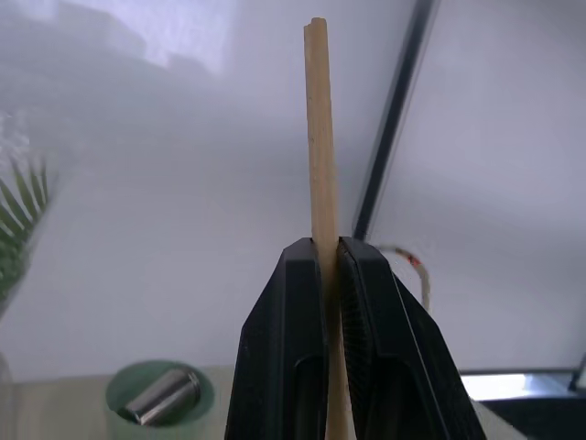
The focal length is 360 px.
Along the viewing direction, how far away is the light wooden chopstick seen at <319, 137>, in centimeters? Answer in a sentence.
Relative to the camera, the light wooden chopstick seen at <319, 137> sits at a depth of 9.8 centimeters.
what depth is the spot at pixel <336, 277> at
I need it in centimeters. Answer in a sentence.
The estimated depth of the spot at pixel <336, 277> from the camera is 8.8 centimeters.
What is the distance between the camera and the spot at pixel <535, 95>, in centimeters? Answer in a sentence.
The distance from the camera to the spot at pixel <535, 95> is 81.1 centimeters.
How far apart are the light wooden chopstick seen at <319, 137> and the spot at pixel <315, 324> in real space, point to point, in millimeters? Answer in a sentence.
distance from the light wooden chopstick seen at <319, 137> to the spot at pixel <315, 324> is roughly 53 millimeters
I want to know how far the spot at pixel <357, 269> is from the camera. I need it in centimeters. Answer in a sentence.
The z-distance from the camera to the spot at pixel <357, 269> is 7.6 centimeters.
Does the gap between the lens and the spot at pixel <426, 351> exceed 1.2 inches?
Yes
